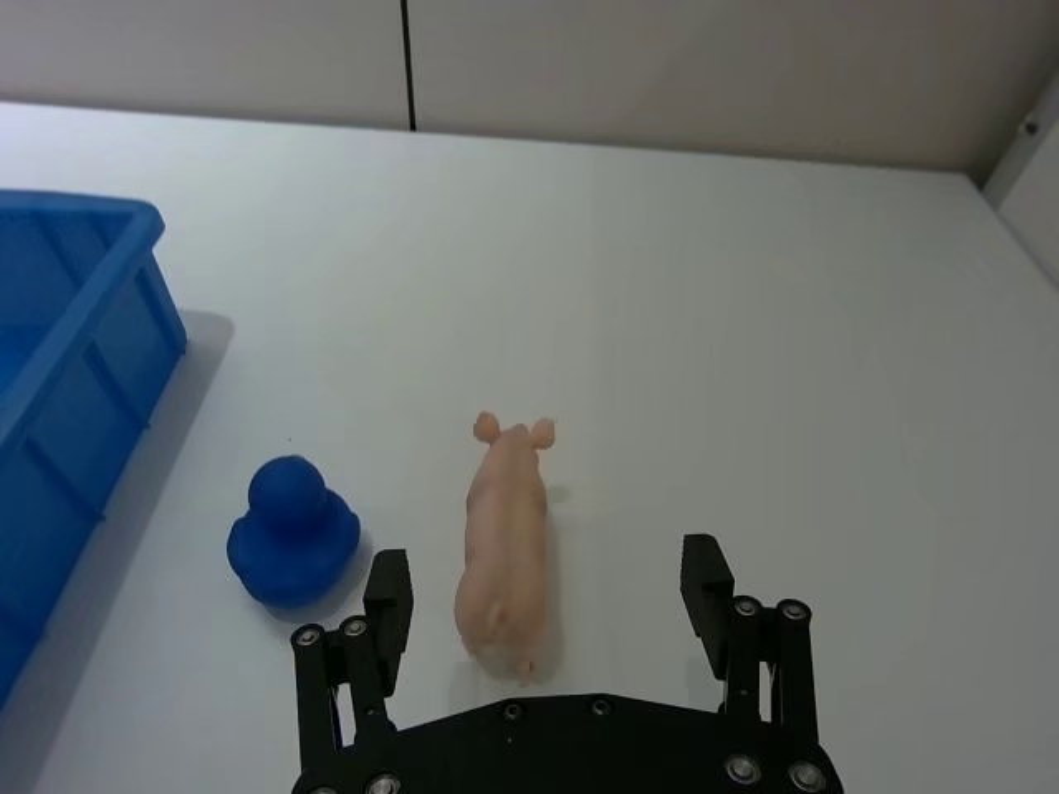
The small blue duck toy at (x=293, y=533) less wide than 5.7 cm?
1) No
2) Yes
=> 2) Yes
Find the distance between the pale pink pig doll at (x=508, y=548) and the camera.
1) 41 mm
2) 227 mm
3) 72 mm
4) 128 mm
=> 2) 227 mm
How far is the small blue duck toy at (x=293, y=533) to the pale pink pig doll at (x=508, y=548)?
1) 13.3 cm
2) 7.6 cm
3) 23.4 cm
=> 2) 7.6 cm
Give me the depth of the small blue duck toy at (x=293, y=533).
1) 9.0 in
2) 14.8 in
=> 1) 9.0 in
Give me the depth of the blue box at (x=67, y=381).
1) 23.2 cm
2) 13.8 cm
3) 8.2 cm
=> 1) 23.2 cm
